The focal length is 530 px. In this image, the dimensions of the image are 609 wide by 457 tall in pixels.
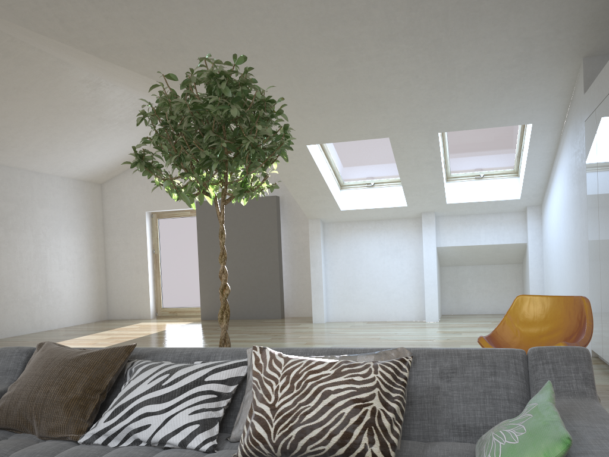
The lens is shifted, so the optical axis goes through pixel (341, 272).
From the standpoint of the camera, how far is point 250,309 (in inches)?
384

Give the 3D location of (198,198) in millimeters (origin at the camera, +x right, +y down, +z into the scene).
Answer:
(-723, -375, 2684)

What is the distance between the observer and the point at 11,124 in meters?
7.52

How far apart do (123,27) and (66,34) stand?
603 millimetres

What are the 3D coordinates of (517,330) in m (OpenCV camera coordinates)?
(1.27, 0.42, 3.78)

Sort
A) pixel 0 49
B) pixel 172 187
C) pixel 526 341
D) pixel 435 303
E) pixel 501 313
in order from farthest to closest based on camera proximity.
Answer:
pixel 501 313 → pixel 435 303 → pixel 0 49 → pixel 526 341 → pixel 172 187

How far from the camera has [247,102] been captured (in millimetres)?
2644

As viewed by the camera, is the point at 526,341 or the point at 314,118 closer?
the point at 526,341

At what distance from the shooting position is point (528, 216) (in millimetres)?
7883

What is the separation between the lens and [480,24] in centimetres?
469

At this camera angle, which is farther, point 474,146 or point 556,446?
point 474,146

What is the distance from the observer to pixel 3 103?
7.01 meters

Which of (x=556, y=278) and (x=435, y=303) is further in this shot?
(x=435, y=303)

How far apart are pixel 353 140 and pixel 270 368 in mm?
5134

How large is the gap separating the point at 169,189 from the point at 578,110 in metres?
4.37

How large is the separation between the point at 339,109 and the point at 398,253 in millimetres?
3157

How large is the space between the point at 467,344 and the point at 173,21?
4.48 meters

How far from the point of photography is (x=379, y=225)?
8.59 metres

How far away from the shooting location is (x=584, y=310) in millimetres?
3497

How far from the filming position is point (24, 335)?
339 inches

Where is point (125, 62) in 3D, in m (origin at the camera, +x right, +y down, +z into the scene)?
(-2.19, -2.14, 5.37)

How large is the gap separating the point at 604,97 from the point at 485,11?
4.09 ft

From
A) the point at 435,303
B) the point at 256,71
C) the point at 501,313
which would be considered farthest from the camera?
the point at 501,313
